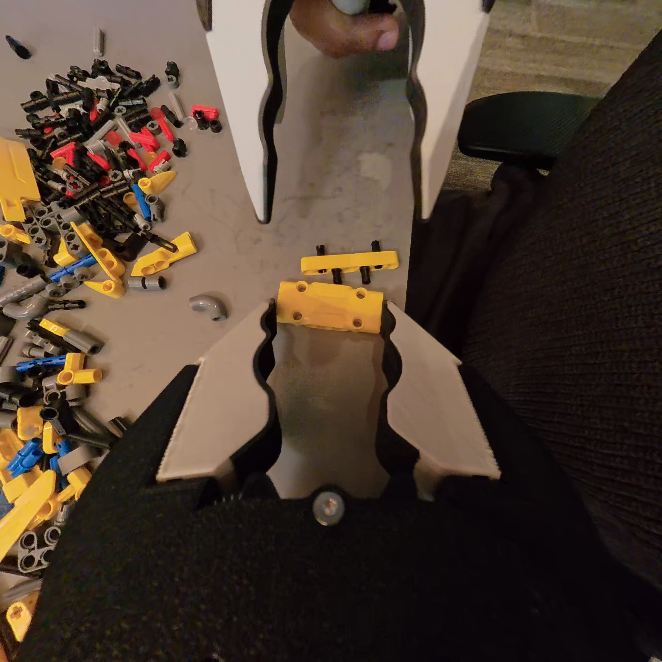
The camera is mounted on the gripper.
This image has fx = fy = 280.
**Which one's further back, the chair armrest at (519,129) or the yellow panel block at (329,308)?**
The chair armrest

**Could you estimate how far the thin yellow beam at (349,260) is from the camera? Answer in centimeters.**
~15.8 centimeters

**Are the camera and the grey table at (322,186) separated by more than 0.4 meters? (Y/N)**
N

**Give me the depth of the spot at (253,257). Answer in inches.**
~6.4 inches

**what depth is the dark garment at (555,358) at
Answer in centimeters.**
~15.5 centimeters

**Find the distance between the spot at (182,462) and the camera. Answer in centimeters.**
~6.3 centimeters

